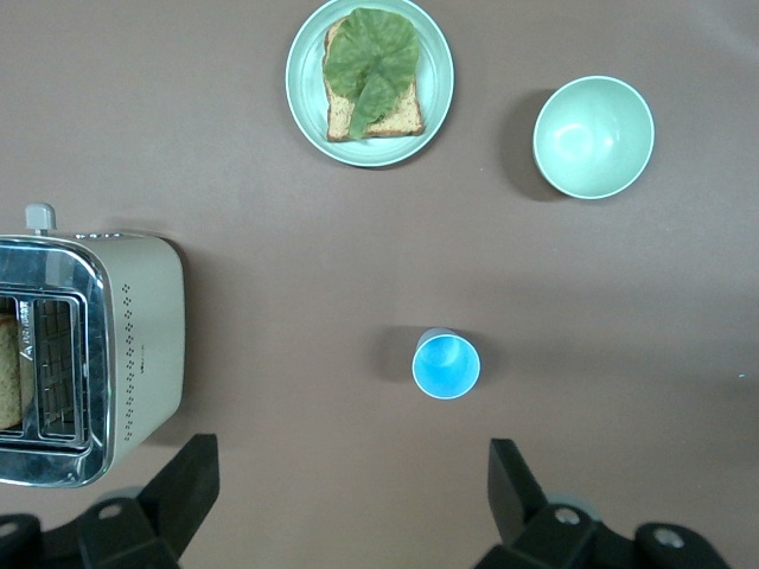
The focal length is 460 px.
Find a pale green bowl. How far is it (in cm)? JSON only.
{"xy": [594, 127], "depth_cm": 55.0}
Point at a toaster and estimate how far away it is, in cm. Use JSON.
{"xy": [93, 301], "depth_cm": 43.3}
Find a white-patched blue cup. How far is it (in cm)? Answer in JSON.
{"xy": [446, 362], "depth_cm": 59.3}
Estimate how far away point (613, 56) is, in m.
0.552
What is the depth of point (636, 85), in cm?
55.6
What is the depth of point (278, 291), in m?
0.602
